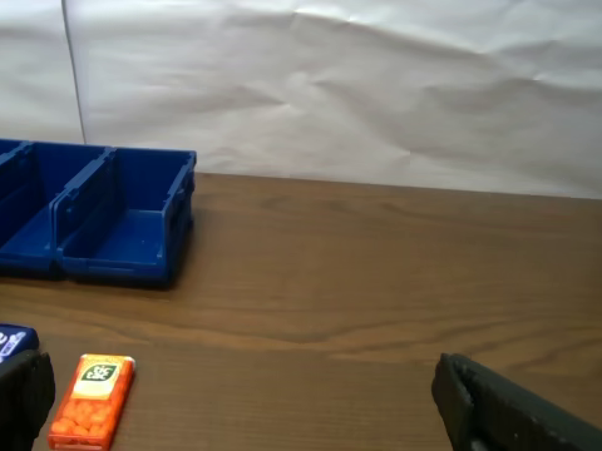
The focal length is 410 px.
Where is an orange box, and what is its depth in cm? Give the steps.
Pixel: (89, 412)
Edges: (65, 394), (120, 413)
Apparent size = √((120 − 65)² + (413 − 394)²) = 58 px
Actual size ≈ 3.8 cm
Distance = focal length × actual size / apparent size = 410 × 3.8 / 58 = 26.9 cm
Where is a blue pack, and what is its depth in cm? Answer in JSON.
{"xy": [3, 340], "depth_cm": 28.6}
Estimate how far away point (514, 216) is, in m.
0.553
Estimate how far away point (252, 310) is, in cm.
36.6
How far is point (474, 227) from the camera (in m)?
0.519
